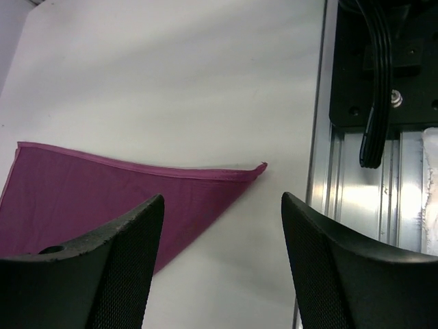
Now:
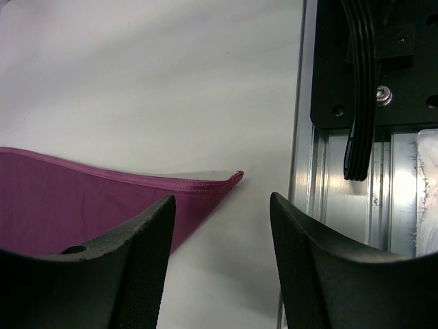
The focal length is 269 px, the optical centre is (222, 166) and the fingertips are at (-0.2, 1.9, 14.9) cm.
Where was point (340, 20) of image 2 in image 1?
[357, 34]
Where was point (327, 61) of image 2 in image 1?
[345, 68]
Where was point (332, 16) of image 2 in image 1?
[350, 30]
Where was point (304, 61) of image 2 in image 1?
[323, 69]
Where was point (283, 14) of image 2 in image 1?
[305, 26]
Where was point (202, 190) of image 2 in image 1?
[230, 178]
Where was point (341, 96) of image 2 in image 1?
[357, 99]
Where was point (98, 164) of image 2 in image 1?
[124, 158]
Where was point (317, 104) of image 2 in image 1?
[335, 105]
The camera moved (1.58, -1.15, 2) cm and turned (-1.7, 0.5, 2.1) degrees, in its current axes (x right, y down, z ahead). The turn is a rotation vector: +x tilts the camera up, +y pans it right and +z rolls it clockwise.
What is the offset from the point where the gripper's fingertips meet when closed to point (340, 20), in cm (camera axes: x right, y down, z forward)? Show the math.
Match in image 1: (357, 34)
Lens distortion: small
Without the rotation = (357, 34) rotated by (1.7, -0.5, -2.1) degrees = (351, 20)
Shift in x = 351 - 340 = 11 px
Pixels from centre = 351 - 222 = 129 px
Depth = (focal length × move right - pixels from centre × move ahead) / shift = (269 × 1.58 - 129 × 2) / 11 = (425.02 - 258) / 11 = 167.02 / 11 = 15.2 cm
Right of the camera = (x - centre x) × depth / focal length = (340 - 222) × 15.2 / 269 = 6.7 cm
Down from the camera = (y - centre y) × depth / focal length = (20 - 166) × 15.2 / 269 = -8.2 cm
Offset = (right, down, depth) - fingertips = (6.7, -8.2, 15.2) - (-0.2, 1.9, 14.9) = (6.9, -10.1, 0.3) cm
Would the fingertips close on that exact spot? no
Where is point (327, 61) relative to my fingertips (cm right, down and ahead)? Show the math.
Match in image 1: (345, 68)
Lens distortion: small
Without the rotation = (345, 68) rotated by (1.7, -0.5, -2.1) degrees = (340, 55)
Shift in x = 340 - 327 = 13 px
Pixels from centre = 340 - 222 = 118 px
Depth = (focal length × move right - pixels from centre × move ahead) / shift = (269 × 1.58 - 118 × 2) / 13 = (425.02 - 236) / 13 = 189.02 / 13 = 14.5 cm
Right of the camera = (x - centre x) × depth / focal length = (327 - 222) × 14.5 / 269 = 5.7 cm
Down from the camera = (y - centre y) × depth / focal length = (61 - 166) × 14.5 / 269 = -5.7 cm
Offset = (right, down, depth) - fingertips = (5.7, -5.7, 14.5) - (-0.2, 1.9, 14.9) = (5.9, -7.6, -0.4) cm
Would the fingertips close on that exact spot? no
